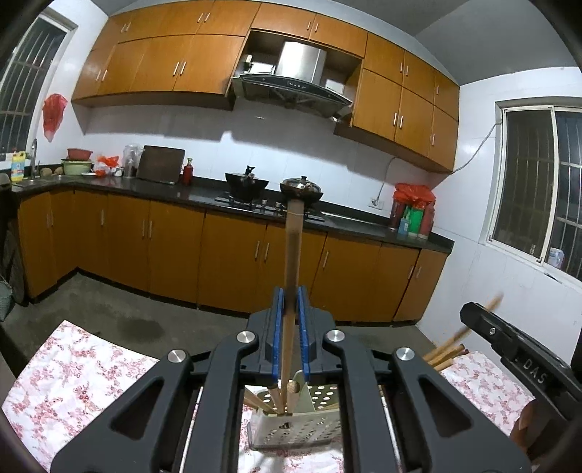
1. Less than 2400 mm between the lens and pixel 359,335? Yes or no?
Yes.
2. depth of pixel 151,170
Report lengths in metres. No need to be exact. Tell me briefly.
In this image, the depth of pixel 151,170 is roughly 1.55 m.
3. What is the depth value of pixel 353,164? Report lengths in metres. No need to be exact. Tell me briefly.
Along the camera's viewing axis, pixel 353,164 is 1.85 m out.
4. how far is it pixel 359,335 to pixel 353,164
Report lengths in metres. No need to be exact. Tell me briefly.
Pixel 353,164 lies at a distance from pixel 359,335 of about 1.42 m.
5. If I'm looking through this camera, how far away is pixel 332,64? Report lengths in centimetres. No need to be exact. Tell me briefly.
The distance between the lens and pixel 332,64 is 149 cm.
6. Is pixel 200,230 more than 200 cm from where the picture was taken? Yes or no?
No.
